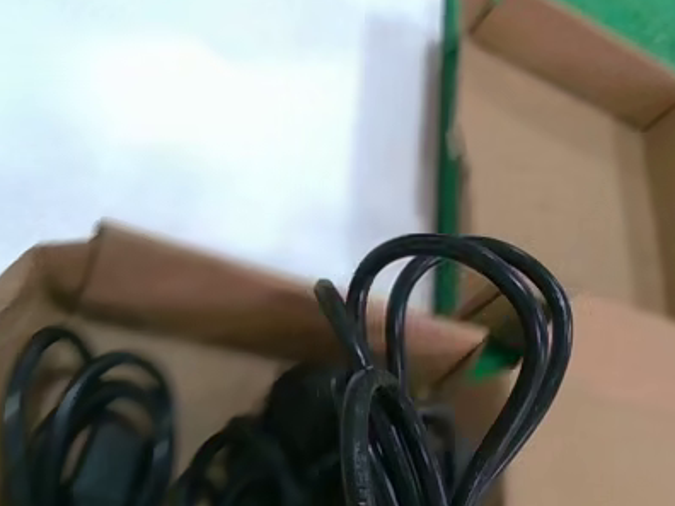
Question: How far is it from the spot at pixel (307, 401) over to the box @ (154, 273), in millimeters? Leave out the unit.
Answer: 81

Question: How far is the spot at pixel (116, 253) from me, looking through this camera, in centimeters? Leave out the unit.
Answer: 26

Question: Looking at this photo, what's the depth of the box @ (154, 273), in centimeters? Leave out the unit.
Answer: 27

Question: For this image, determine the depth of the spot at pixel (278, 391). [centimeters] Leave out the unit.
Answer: 29

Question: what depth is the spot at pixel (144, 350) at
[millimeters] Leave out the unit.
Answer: 297

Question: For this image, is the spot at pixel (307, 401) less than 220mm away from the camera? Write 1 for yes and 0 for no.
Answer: 0

